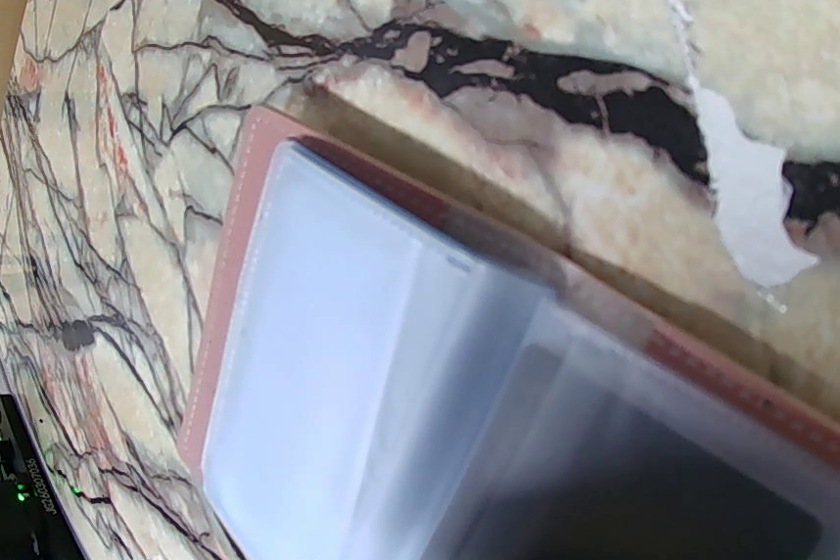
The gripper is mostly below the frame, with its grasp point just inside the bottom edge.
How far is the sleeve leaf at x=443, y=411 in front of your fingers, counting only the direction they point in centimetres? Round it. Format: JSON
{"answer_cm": 2}
